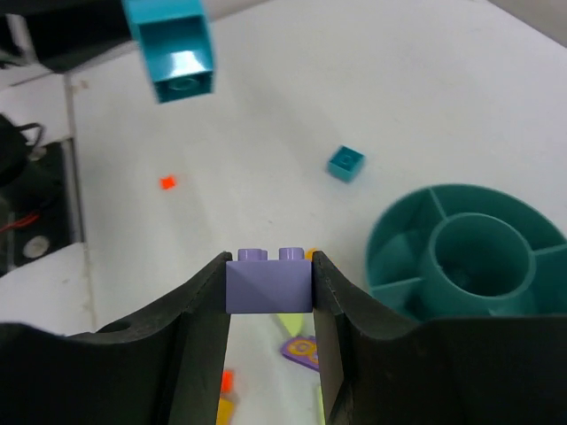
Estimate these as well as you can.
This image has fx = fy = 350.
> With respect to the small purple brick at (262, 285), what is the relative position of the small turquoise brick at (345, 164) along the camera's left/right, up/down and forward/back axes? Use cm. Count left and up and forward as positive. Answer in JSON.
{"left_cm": -7.9, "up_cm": 8.5, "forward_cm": 27.8}
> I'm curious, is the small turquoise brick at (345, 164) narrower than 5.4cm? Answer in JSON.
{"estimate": true}
